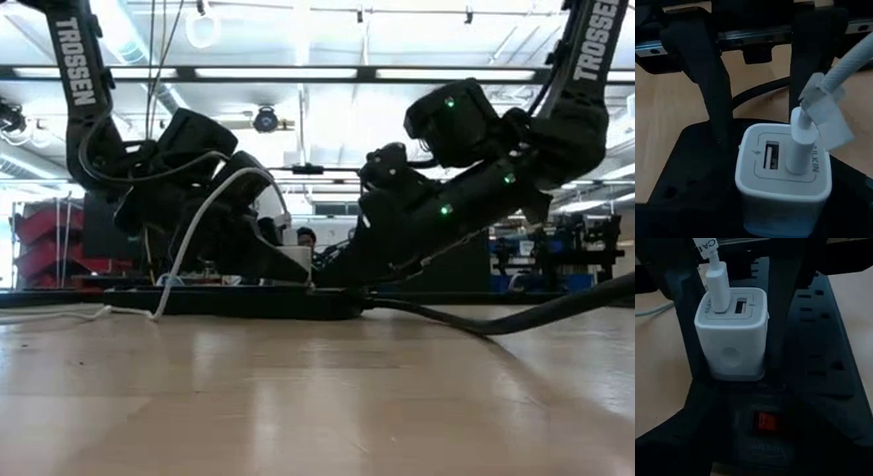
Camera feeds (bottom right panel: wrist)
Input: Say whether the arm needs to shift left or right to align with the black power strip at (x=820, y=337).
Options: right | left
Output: right
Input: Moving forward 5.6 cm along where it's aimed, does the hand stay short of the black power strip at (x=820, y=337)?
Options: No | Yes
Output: No
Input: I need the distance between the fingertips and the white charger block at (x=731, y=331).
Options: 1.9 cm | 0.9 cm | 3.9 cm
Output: 3.9 cm
